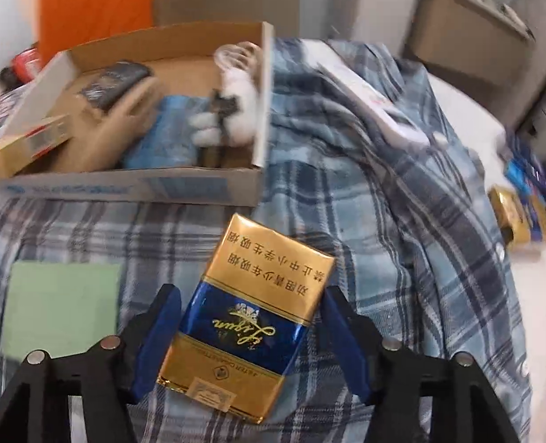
which is nearer, the point at (171, 1) or the point at (410, 123) Answer: the point at (410, 123)
How far from the point at (157, 126) is the point at (224, 147)? In inches, please. Answer: about 1.8in
What's the depth to the point at (362, 193)? In inches, please. Answer: about 6.7in
If I'm looking through this camera, how far away is the point at (426, 209)? In inches, please. Answer: about 5.8in
I want to know how far the point at (410, 123) is from the point at (426, 209). In inches, please. Answer: about 2.8in
Range to the point at (459, 348)? In inches, please. Answer: about 4.5in
